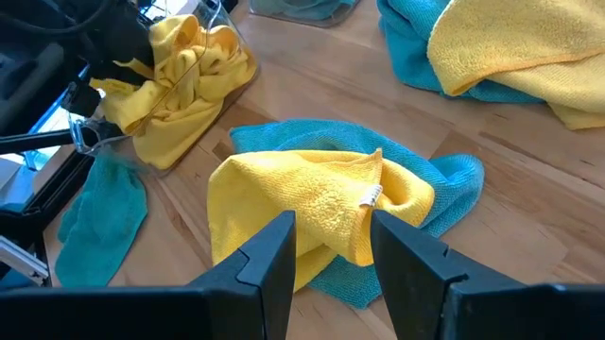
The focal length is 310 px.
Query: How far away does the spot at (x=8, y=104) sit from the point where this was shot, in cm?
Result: 75.2cm or so.
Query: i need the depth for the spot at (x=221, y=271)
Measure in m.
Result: Roughly 0.063m from the viewpoint.
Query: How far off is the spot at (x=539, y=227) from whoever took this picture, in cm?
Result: 22.1cm.
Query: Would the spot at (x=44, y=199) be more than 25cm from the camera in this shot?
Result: yep
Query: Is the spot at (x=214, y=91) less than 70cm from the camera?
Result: yep
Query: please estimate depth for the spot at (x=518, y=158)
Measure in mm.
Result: Looks like 247mm.
